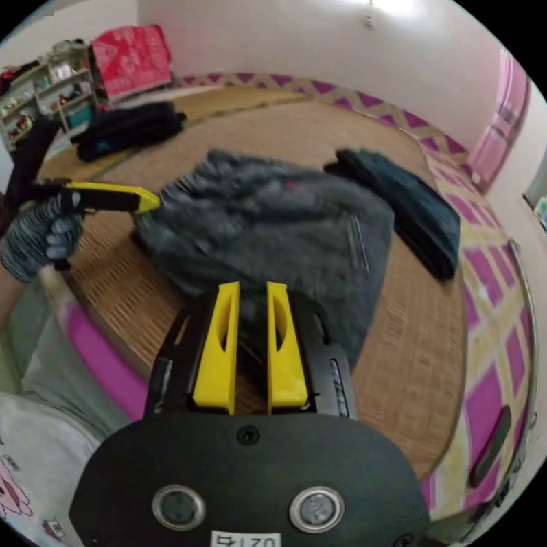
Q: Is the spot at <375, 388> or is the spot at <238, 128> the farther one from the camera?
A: the spot at <238, 128>
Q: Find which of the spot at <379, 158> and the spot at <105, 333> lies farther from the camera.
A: the spot at <379, 158>
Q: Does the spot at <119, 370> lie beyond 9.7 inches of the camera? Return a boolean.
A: false
